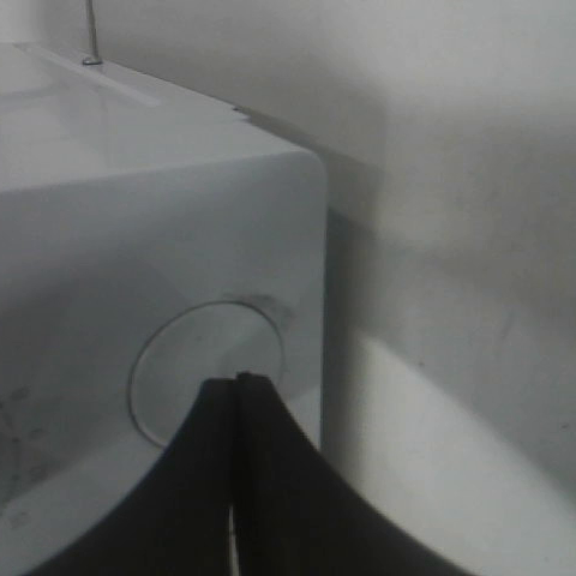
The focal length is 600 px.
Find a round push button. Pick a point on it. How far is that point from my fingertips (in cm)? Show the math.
Where the fingertips would meet: at (233, 420), depth ≈ 12.0 cm
Round push button: at (195, 361), depth ≈ 12.2 cm
Ahead = object depth − fingertip depth = 12.2 − 12.0 = 0.2 cm
Right of the fingertips ≈ -0.8 cm
Down from the fingertips ≈ -1.1 cm
Straight-line distance = √(ahead² + right² + down²) = √(0.2² + (-0.8)² + (-1.1)²) = 1.4 cm
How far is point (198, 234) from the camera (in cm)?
11.3
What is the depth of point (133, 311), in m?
0.112
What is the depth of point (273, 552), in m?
0.064
